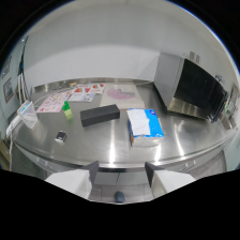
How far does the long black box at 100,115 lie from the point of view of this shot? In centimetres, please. The long black box at 100,115 appears at a camera distance of 34.8 centimetres.
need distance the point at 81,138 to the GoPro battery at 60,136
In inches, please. The straight-line distance between the point at 81,138 and the GoPro battery at 60,136 is 3.3 inches.
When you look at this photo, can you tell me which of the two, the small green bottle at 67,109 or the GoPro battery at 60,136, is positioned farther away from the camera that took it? Between the GoPro battery at 60,136 and the small green bottle at 67,109, the one that lies farther from the camera is the small green bottle.
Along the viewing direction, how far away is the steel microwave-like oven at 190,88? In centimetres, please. The camera sees the steel microwave-like oven at 190,88 at a depth of 41.5 centimetres.
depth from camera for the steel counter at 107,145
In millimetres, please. The camera sees the steel counter at 107,145 at a depth of 299 millimetres.
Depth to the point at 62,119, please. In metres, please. From where the picture was taken, the point at 62,119 is about 0.366 metres away.
